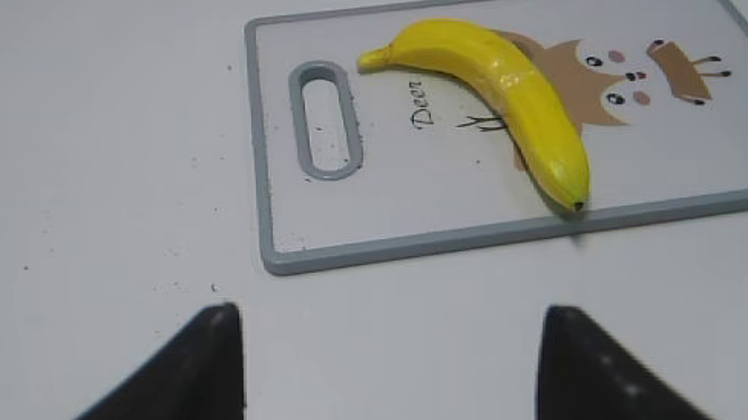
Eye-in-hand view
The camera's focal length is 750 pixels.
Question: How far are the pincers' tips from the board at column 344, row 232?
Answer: ~31.5cm

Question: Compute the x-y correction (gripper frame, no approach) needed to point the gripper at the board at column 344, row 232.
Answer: left by 2.3cm and down by 11.8cm

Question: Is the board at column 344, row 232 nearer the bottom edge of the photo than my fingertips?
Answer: no

